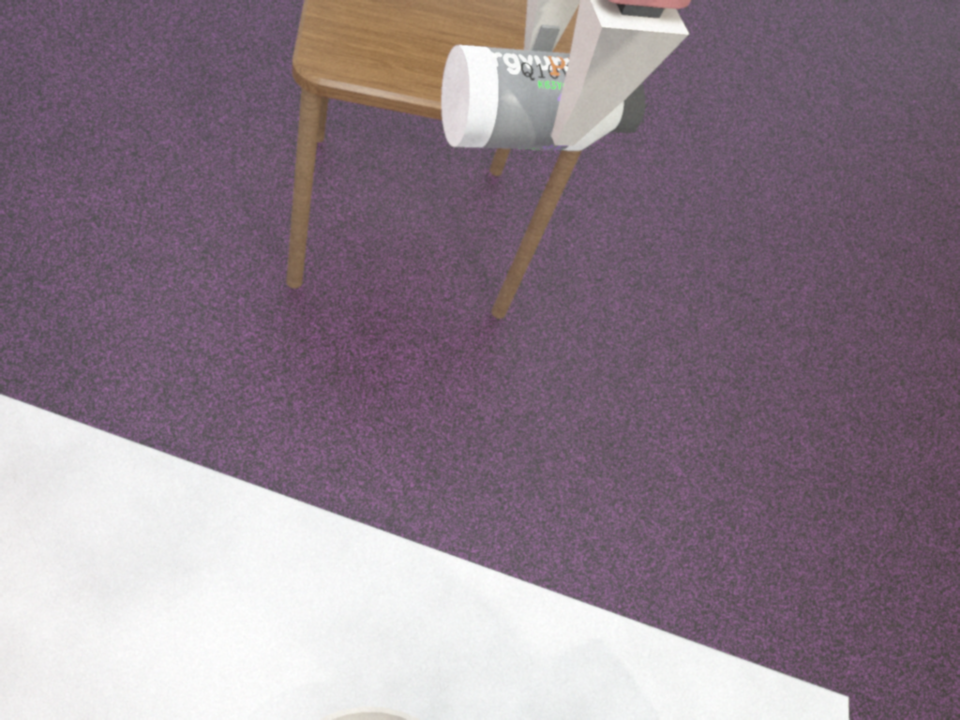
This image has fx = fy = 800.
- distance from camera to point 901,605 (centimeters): 138.5
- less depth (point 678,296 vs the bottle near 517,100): bottle near 517,100
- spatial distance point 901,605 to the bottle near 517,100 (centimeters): 132.5
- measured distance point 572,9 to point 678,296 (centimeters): 127.8
